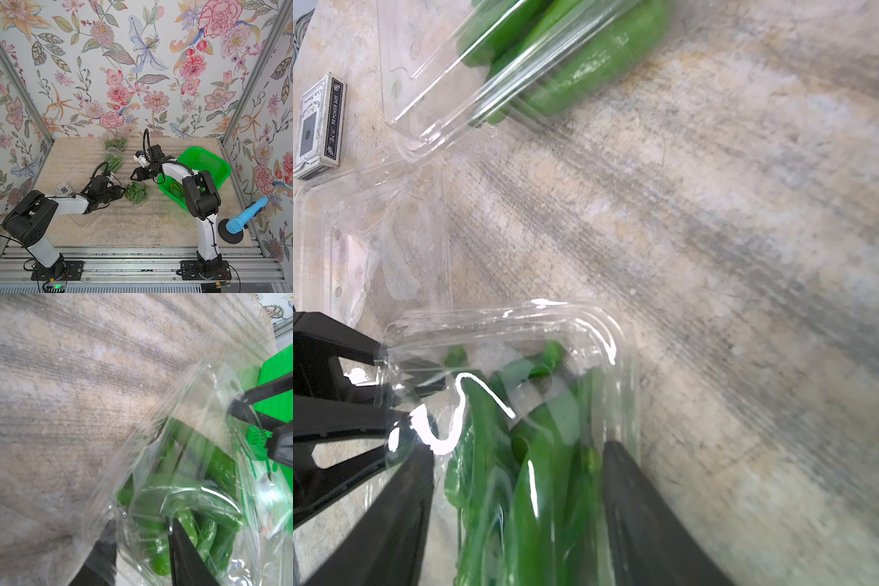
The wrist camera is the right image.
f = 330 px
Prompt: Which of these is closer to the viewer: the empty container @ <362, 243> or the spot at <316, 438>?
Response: The spot at <316, 438> is closest.

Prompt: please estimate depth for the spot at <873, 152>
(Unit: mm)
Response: Its depth is about 139 millimetres.

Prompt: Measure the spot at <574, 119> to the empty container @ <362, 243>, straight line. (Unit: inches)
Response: Just about 8.1 inches.

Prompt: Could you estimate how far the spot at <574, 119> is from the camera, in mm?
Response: Estimated at 185 millimetres.

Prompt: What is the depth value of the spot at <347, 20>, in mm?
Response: Roughly 299 millimetres.

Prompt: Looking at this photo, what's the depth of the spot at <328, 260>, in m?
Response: 0.270 metres or so.

